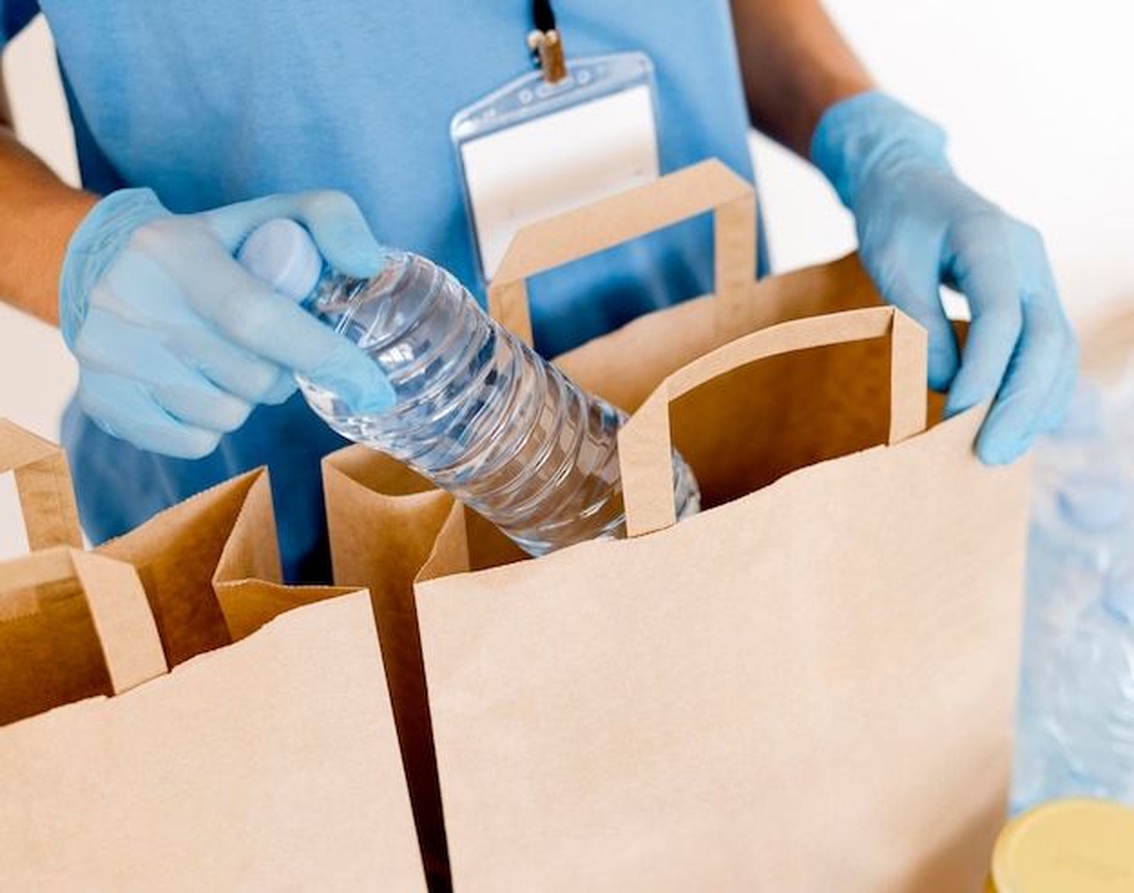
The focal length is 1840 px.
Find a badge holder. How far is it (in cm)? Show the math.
Pixel: (553, 142)
Edges: (468, 212), (651, 64)
Size in pixels = sqrt((651 - 468)^2 + (212 - 64)^2) = 235 px
Actual size ≈ 11.6 cm
Distance = focal length * actual size / size in pixels = 1840 * 11.6 / 235 = 90.8 cm
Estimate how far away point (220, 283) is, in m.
0.679
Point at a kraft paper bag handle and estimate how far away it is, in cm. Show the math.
Pixel: (749, 350)
Edges: (622, 462), (922, 328)
Size in pixels = sqrt((922 - 622)^2 + (462 - 328)^2) = 329 px
Actual size ≈ 12.7 cm
Distance = focal length * actual size / size in pixels = 1840 * 12.7 / 329 = 71.0 cm
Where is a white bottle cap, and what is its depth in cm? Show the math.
Pixel: (283, 258)
Edges: (252, 234), (317, 281)
Size in pixels = sqrt((317 - 252)^2 + (281 - 234)^2) = 80 px
Actual size ≈ 3.0 cm
Distance = focal length * actual size / size in pixels = 1840 * 3.0 / 80 = 69.0 cm
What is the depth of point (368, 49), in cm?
85.0
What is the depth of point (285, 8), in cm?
82.8
